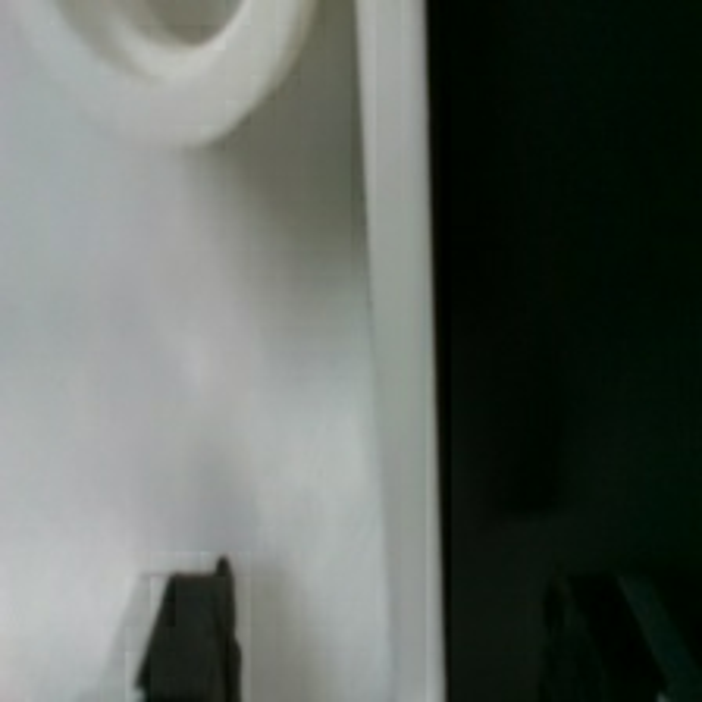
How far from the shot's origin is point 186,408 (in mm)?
86

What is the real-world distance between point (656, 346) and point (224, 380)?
0.077 metres

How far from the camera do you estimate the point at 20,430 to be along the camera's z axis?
0.085m

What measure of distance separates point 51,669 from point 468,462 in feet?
0.270

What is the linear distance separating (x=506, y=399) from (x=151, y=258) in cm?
6.2

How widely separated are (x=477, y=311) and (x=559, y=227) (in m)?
0.016

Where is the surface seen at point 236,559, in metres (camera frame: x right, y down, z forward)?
(-0.022, 0.022, 0.092)

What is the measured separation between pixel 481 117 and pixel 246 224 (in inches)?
1.55

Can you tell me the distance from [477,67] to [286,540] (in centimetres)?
5.7

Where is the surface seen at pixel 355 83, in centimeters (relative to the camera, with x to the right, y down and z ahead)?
(0.0, -2.3, 7.7)

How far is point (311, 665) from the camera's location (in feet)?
0.317

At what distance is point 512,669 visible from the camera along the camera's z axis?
0.102 metres

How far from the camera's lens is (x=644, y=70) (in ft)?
0.261

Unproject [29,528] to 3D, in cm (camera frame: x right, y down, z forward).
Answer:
(-5.8, 1.8, 8.9)

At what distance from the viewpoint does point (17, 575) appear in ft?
0.297

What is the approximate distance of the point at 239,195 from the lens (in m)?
0.079

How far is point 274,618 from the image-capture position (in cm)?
9.4

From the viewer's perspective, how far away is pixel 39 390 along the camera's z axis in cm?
8.4
